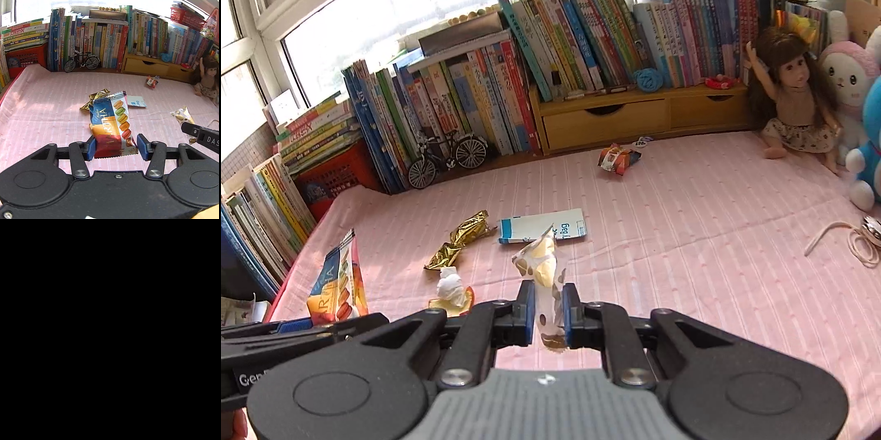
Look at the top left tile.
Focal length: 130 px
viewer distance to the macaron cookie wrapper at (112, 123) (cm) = 15
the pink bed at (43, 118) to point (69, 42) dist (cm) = 36
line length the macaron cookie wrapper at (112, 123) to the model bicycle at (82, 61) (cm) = 51
